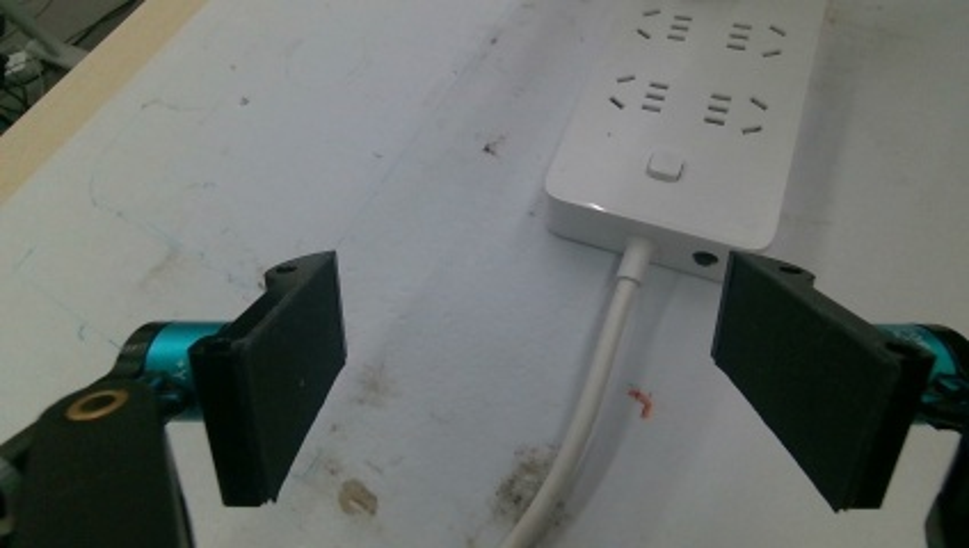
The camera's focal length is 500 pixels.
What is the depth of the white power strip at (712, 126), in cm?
19.5
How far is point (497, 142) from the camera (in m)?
0.248
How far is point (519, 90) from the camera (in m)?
0.261
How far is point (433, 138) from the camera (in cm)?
25.5
